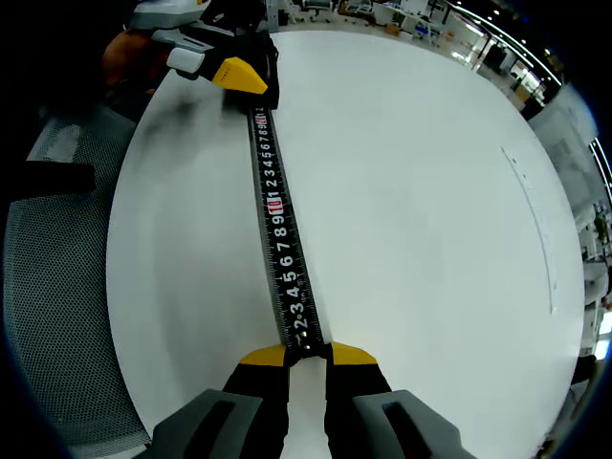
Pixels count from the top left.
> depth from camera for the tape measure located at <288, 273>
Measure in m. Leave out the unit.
0.118
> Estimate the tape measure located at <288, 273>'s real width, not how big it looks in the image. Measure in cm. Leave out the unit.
2.3
